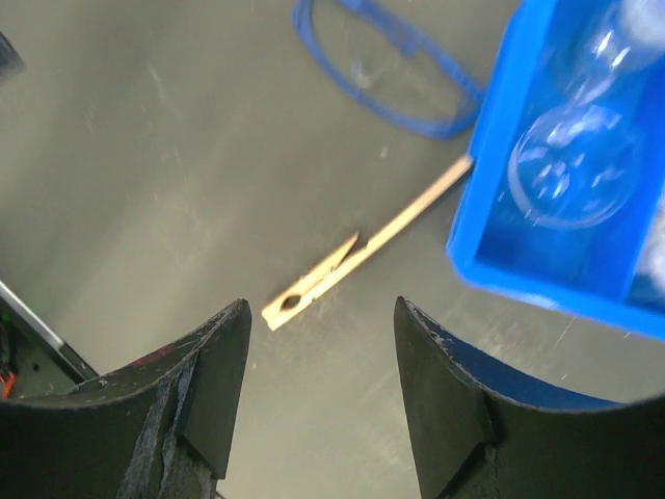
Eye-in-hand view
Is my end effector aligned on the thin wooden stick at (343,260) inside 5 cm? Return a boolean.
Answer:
false
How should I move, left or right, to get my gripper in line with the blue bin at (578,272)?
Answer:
right
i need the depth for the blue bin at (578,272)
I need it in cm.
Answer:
around 26.6 cm
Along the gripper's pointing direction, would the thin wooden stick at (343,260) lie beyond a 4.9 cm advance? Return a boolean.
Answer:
true
